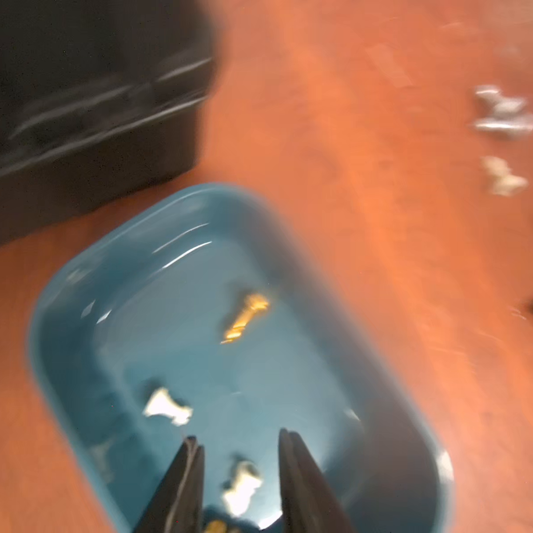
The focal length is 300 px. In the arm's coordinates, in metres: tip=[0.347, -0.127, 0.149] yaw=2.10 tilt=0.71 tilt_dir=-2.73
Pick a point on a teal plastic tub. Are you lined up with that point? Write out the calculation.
Teal plastic tub: pixel (137, 308)
Where the gripper would land if it went straight down: (228, 386)
Error right in the image ≈ -0.071 m
Error up in the image ≈ 0.054 m
Image right, in the arm's axes = (cos(yaw), sin(yaw)) = (cos(2.10), sin(2.10)) = (-0.505, 0.863)
Image up, in the arm's axes = (-sin(yaw), cos(yaw)) = (-0.863, -0.505)
Move = error right × image right + error up × image up = -0.071 × (-0.505, 0.863) + 0.054 × (-0.863, -0.505) = (-0.011, -0.089) m
Target = tip + move = (0.347, -0.127) + (-0.011, -0.089) = (0.336, -0.216) m
Distance to move = √((-0.011)² + (-0.089)²) = 0.090 m
Lined up (within 0.02 m)? 0.090 ≥ 0.02, so no
